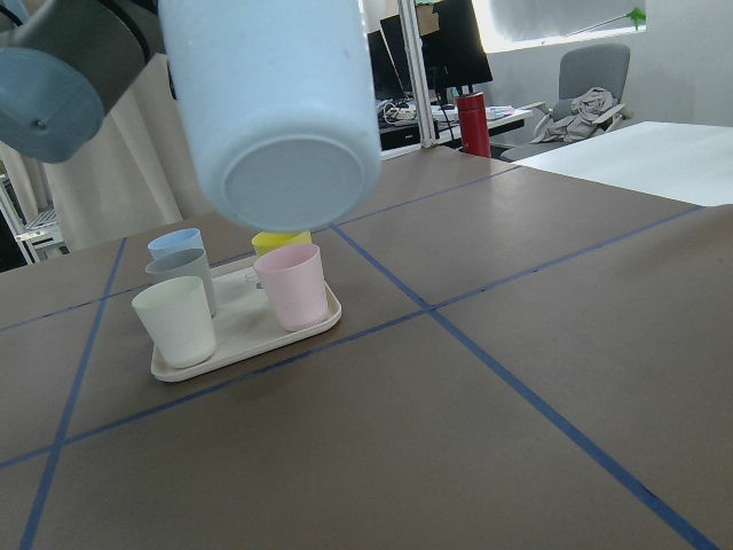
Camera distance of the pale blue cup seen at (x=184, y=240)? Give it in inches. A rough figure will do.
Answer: Looks like 31 inches.
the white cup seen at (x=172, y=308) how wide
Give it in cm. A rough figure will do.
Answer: I'd say 6 centimeters.
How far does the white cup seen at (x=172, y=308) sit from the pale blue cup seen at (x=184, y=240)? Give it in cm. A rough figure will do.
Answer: ~26 centimeters
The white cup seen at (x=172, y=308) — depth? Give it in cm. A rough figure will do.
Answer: It's roughly 55 centimeters from the lens.
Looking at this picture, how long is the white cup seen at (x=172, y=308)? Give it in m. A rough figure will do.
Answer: About 0.10 meters, I think.
